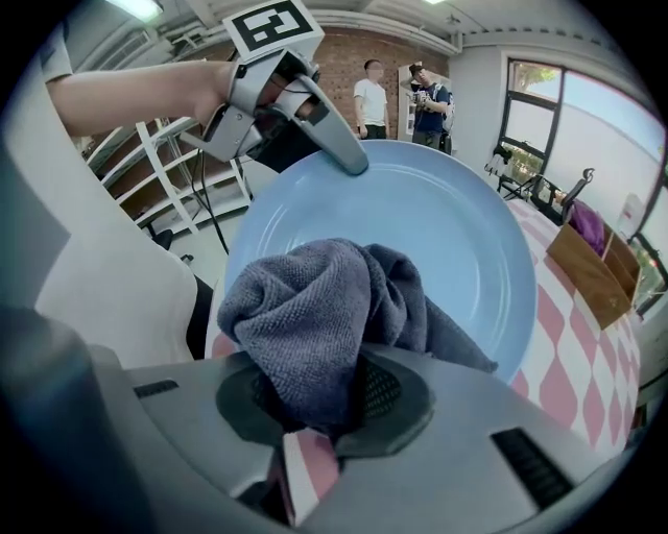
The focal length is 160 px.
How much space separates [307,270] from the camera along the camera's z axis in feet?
0.250

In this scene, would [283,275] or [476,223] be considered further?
[476,223]

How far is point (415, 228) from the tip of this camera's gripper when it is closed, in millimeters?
133

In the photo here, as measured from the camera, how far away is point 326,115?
101 mm

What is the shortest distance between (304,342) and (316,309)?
16 mm

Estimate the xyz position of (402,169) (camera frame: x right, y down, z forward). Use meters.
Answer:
(0.074, -0.096, 0.142)

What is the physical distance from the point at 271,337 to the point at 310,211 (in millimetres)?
133

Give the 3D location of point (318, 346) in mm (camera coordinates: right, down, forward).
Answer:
(-6, 38, 66)

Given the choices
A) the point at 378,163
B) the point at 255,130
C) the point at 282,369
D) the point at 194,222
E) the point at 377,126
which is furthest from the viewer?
the point at 194,222

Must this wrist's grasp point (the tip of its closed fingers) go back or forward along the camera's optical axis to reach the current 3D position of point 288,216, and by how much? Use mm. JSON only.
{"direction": "forward", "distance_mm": 54}

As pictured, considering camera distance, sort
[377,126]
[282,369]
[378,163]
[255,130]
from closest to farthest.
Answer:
1. [282,369]
2. [255,130]
3. [378,163]
4. [377,126]

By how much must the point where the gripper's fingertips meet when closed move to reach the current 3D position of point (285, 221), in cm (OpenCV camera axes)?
(-4.2, -9.6, 5.5)

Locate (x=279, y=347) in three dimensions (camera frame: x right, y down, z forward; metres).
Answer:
(-0.022, 0.037, 0.061)

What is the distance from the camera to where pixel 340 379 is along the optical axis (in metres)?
0.069

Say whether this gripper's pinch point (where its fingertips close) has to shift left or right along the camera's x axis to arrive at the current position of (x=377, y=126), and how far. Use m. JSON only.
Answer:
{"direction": "right", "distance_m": 0.460}

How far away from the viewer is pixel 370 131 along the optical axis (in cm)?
128.2

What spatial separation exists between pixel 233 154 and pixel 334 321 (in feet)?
0.531

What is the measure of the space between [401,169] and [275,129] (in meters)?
0.134

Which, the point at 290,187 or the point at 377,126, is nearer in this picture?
the point at 290,187

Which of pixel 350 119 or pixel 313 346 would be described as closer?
pixel 313 346

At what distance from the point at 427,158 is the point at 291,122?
0.139 meters

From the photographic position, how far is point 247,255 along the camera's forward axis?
149 millimetres

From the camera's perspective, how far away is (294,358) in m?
0.061

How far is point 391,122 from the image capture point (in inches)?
79.64

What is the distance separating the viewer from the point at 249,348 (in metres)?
0.061

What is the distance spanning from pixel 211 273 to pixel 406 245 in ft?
6.108

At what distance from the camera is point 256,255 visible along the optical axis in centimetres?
15.2
